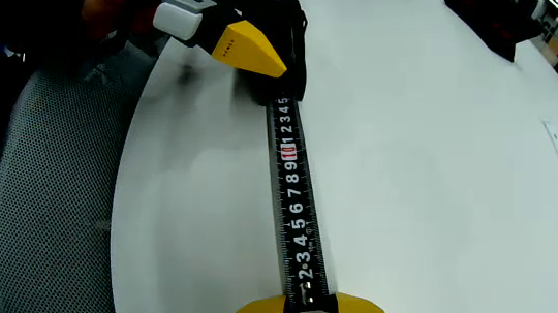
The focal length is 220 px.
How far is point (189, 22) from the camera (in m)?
0.099
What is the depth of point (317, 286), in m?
0.109
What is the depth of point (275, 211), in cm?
14.5
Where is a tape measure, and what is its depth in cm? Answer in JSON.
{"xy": [300, 244], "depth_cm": 11.7}
